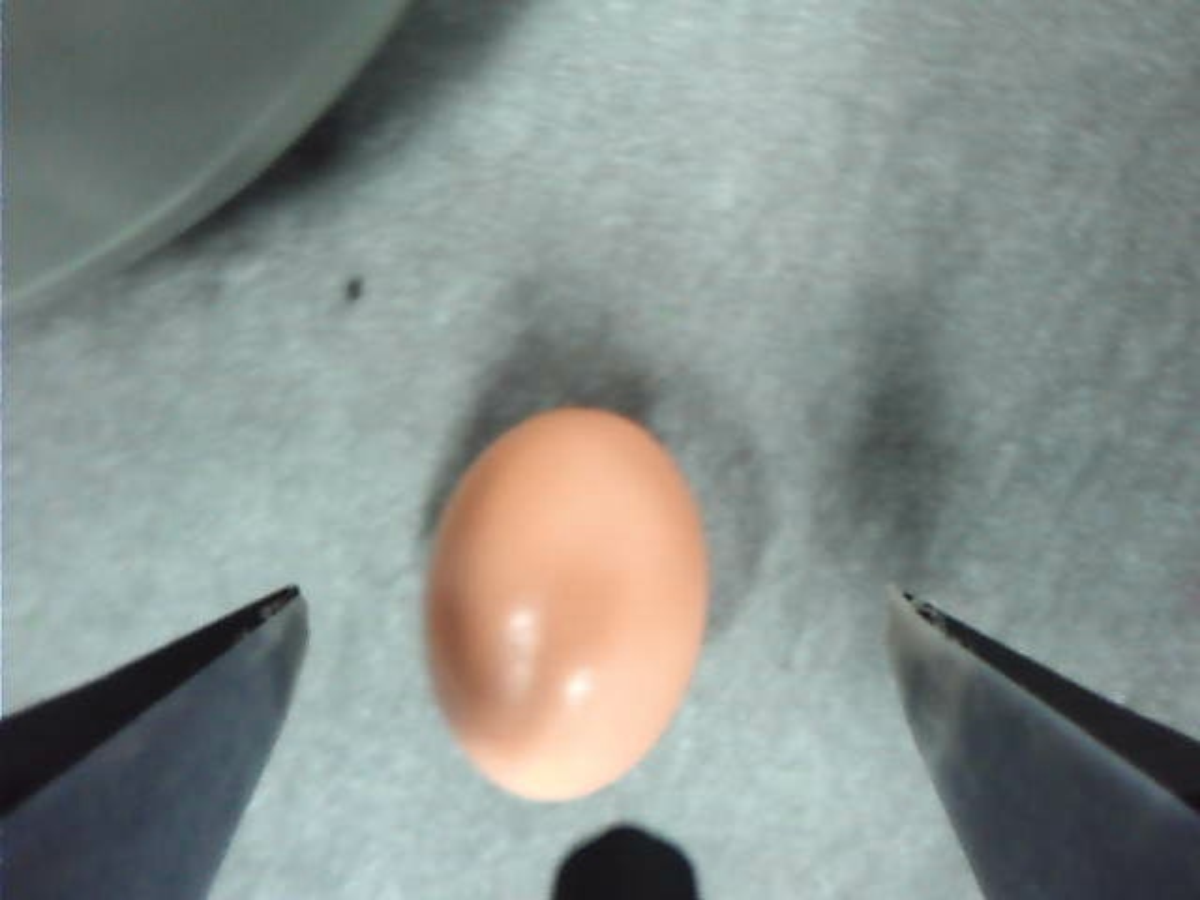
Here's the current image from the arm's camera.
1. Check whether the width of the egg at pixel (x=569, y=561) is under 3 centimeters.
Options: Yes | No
No
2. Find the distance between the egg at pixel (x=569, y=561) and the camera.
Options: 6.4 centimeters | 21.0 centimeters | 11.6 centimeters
11.6 centimeters
